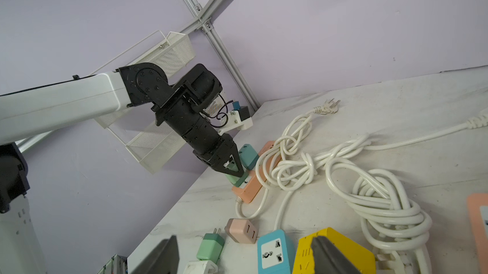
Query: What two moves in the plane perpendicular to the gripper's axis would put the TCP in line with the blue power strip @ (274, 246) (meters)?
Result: right by 0.05, down by 0.18
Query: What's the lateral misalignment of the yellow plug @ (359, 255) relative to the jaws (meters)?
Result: right by 0.12
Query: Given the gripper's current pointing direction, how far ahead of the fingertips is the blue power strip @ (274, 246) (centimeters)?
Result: 13
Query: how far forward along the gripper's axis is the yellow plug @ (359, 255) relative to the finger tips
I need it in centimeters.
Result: 7
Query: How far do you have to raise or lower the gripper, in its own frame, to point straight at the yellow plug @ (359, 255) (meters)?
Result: down by 0.10
